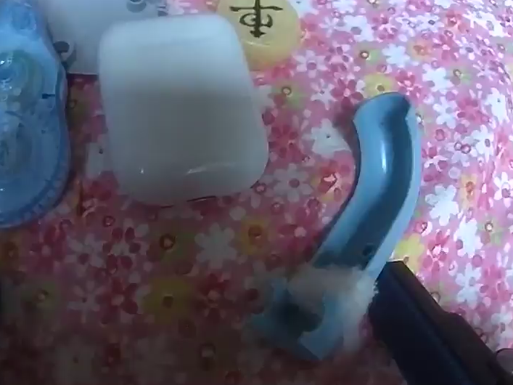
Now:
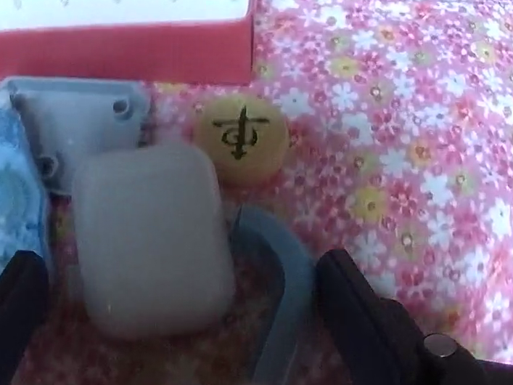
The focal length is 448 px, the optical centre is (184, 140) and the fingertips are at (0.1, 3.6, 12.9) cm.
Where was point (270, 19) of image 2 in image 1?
out of view
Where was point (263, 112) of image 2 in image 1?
[275, 2]
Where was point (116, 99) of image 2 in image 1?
out of view
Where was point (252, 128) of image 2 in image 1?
[267, 13]
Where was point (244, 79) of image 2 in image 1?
out of view
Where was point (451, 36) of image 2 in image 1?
out of view
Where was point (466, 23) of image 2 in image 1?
out of view
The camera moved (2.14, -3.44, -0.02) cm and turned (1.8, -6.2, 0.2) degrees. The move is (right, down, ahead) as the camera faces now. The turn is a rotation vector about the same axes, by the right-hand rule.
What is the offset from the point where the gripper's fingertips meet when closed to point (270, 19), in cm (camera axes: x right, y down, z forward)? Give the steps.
Same point in image 1: out of view, so can't triangulate
Depth ≈ 18.9 cm
Right of the camera ≈ 3.8 cm
Down from the camera ≈ -5.3 cm
From the fingertips = (right, down, depth) - fingertips = (3.8, -5.3, 18.9) - (0.1, 3.6, 12.9) = (3.7, -8.9, 6.0) cm
Would the fingertips close on that exact spot? no
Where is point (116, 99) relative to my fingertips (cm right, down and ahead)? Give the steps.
Same point in image 1: out of view, so can't triangulate
Depth ≈ 16.0 cm
Right of the camera = (x - centre x) · depth / focal length = (116 - 184) · 16.0 / 448 = -2.4 cm
Down from the camera = (y - centre y) · depth / focal length = (99 - 140) · 16.0 / 448 = -1.5 cm
From the fingertips = (right, down, depth) - fingertips = (-2.4, -1.5, 16.0) - (0.1, 3.6, 12.9) = (-2.5, -5.1, 3.1) cm
Would the fingertips close on that exact spot? no
